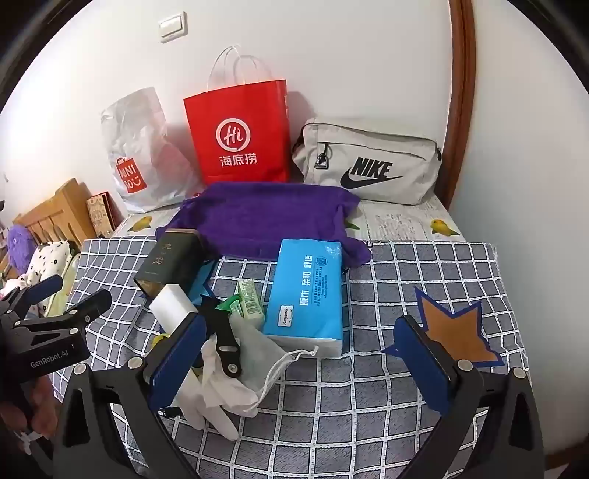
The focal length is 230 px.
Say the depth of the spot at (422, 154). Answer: 45.0 cm, roughly.
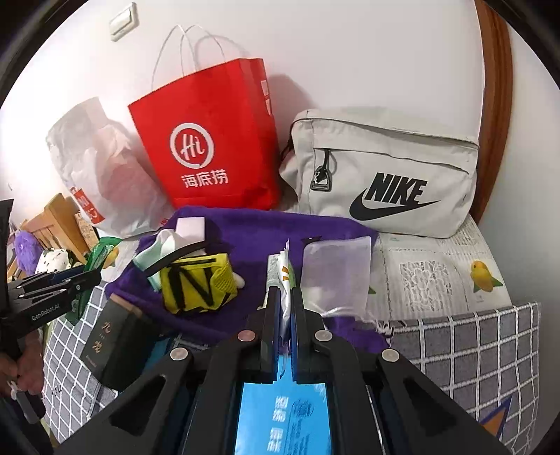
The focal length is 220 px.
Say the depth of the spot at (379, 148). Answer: 26.5 cm, roughly.
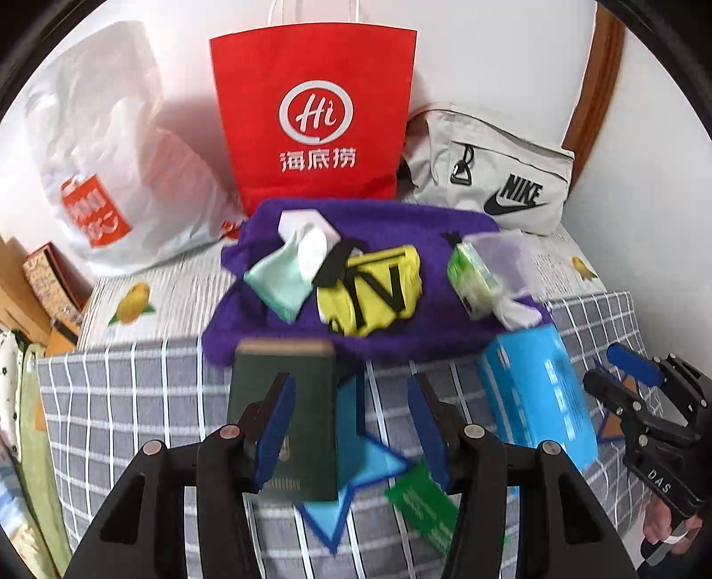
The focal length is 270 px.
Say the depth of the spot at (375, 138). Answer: 29.6 cm, roughly.
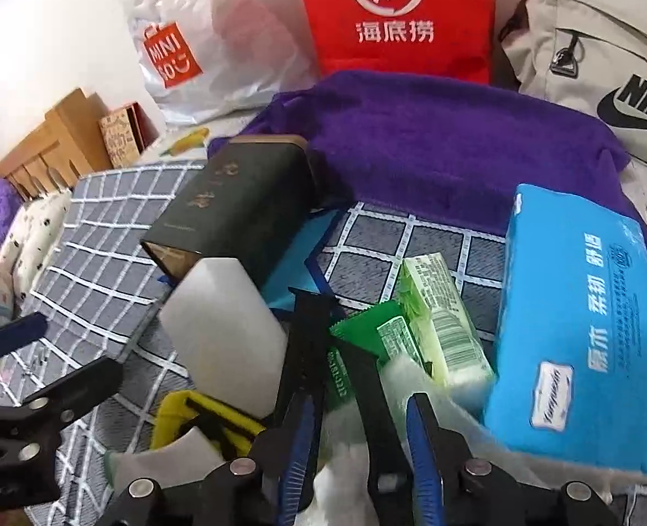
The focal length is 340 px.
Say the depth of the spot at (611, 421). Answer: 8.4 cm, roughly.
